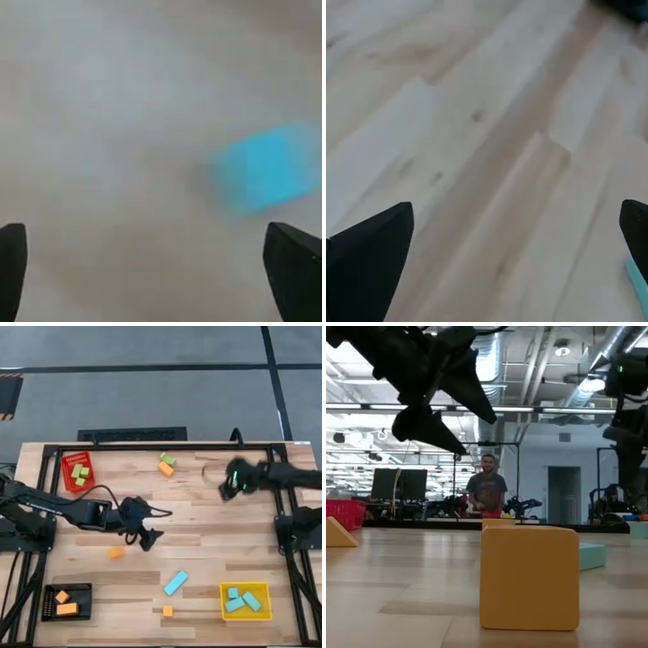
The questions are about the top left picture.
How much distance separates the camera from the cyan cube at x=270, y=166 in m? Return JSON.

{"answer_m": 0.175}

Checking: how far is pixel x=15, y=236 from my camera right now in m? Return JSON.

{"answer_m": 0.092}

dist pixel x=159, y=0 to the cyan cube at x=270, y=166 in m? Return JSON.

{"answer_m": 0.101}

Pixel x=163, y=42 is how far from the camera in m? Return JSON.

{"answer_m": 0.210}

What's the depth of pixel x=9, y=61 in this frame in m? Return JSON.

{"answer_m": 0.204}

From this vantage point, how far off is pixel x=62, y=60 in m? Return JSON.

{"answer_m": 0.206}

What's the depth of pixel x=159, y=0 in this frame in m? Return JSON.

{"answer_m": 0.213}

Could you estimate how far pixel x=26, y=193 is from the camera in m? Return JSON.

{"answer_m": 0.196}

